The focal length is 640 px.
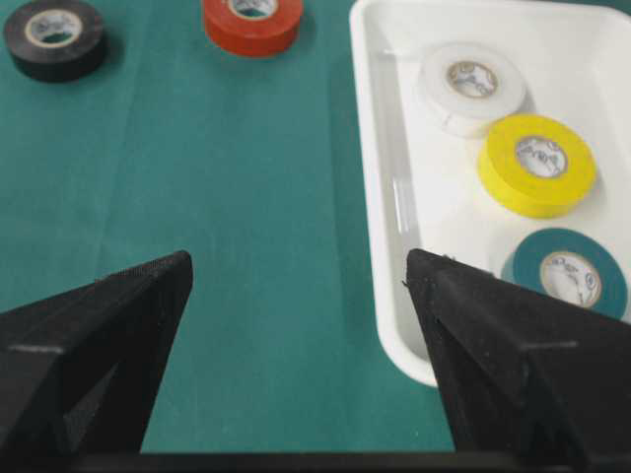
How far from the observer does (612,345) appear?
90 mm

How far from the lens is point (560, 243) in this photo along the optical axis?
1.247ft

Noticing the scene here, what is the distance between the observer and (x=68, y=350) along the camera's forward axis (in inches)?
3.57

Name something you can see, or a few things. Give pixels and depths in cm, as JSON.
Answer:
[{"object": "orange-red tape", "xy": [252, 22], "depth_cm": 44.5}, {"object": "black tape", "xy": [54, 38], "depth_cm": 42.8}, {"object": "case", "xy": [369, 196], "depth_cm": 37.2}]

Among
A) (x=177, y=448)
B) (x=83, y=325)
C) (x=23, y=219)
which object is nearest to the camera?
(x=83, y=325)

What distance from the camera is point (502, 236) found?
1.317 ft

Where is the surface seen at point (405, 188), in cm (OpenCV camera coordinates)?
(6.1, -3.8, 41.3)

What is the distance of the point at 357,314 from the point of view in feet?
1.197

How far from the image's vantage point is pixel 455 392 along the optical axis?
0.124 metres

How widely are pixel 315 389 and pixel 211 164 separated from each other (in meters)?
0.159

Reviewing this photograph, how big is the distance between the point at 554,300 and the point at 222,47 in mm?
392

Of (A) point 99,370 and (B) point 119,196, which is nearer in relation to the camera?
(A) point 99,370

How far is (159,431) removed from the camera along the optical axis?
32.1cm

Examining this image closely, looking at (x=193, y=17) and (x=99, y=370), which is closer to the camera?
(x=99, y=370)

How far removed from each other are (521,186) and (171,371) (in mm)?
238

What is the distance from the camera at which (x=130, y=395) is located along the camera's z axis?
0.123 meters

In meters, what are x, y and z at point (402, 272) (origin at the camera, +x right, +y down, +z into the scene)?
(0.054, 0.015, 0.379)

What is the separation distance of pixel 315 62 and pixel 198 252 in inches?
6.91
